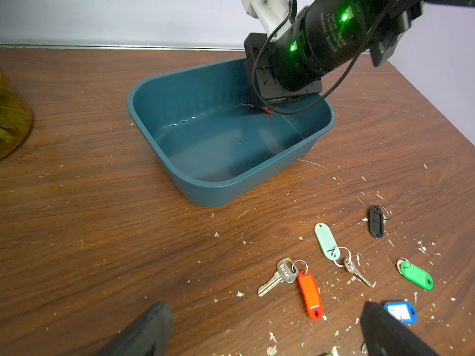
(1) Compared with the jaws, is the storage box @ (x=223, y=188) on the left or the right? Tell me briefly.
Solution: Left, judging by the image.
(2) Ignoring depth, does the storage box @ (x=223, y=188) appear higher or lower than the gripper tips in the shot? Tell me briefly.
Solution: In the shot, the storage box @ (x=223, y=188) appears higher than the gripper tips.
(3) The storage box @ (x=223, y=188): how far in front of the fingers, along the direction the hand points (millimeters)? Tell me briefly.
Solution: Around 115 mm to go.
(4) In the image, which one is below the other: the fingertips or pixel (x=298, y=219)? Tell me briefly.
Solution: In the image, the fingertips are below pixel (x=298, y=219).
